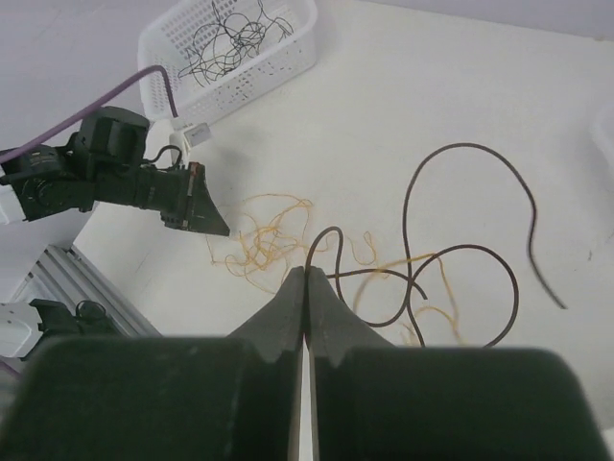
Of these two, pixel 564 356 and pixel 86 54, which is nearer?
pixel 564 356

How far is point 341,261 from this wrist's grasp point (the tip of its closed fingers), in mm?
408

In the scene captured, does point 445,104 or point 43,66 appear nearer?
point 445,104

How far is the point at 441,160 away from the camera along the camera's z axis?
55.3 centimetres

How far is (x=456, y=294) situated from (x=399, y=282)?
0.074 m

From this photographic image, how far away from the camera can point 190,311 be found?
621 millimetres

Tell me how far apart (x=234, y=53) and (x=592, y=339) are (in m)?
0.780

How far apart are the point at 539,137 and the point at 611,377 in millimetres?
311

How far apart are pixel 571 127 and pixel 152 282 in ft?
2.315

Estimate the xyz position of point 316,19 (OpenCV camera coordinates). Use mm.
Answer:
(12, -329, 593)

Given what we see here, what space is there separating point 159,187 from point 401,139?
36.8cm

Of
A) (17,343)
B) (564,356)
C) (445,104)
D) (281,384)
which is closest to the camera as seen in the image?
(281,384)

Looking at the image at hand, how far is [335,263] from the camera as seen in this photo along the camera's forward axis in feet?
1.819

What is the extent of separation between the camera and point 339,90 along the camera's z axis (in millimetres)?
666

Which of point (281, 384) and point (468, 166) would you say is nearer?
point (281, 384)

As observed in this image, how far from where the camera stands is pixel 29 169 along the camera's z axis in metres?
0.388

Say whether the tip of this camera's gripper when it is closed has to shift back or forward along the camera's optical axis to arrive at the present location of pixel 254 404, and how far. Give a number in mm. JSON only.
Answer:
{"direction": "back", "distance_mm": 107}

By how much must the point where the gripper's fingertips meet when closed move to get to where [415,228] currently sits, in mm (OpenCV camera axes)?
(154, -17, 381)

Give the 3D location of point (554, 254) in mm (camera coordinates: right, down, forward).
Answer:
(306, 34, 459)

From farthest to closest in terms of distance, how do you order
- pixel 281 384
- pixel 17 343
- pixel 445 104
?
pixel 445 104, pixel 17 343, pixel 281 384

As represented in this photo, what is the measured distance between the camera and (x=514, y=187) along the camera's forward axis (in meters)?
0.503

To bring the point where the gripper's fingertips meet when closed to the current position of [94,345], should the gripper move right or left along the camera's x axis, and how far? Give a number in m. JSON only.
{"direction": "left", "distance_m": 0.018}

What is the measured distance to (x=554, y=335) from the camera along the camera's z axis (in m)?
0.429

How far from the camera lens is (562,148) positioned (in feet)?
1.638

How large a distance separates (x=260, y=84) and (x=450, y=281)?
47.2cm

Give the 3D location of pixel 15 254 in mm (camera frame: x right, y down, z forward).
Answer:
(-625, 59, 785)

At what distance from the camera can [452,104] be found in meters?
0.579
